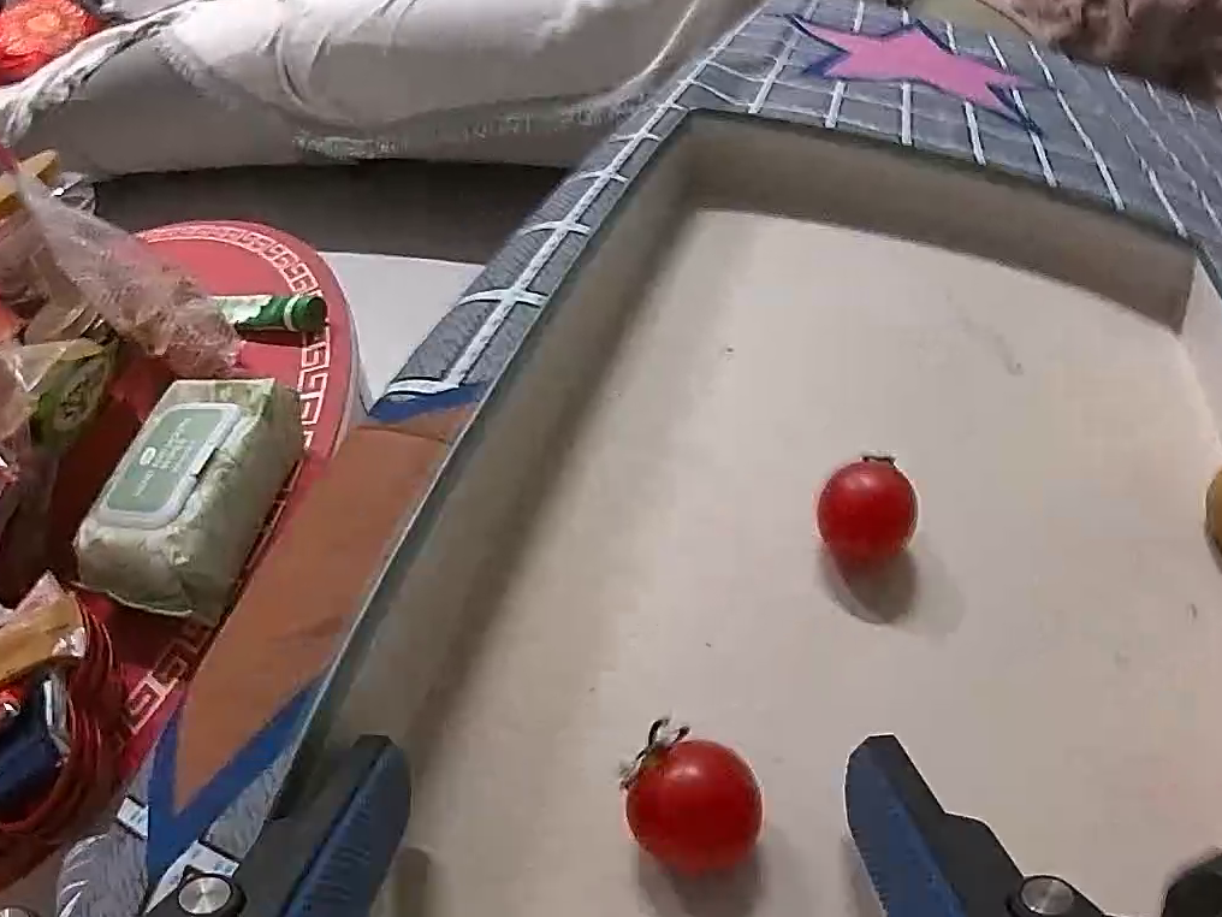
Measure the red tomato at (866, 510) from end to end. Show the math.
Physical size ≈ 2.1 cm
Edges: (848, 463), (885, 557)
Apparent size = √((885 - 848)² + (557 - 463)²) = 101 px
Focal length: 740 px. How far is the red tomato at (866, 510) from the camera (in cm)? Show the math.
Distance = focal length · physical size / apparent size = 740 · 2.1 / 101 = 15.4 cm
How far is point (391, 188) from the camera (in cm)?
130.7
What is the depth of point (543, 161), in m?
1.05
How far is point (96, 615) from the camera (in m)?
0.35
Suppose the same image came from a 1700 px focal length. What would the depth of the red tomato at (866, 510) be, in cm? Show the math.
Distance = focal length · physical size / apparent size = 1700 · 2.1 / 101 = 35.3 cm
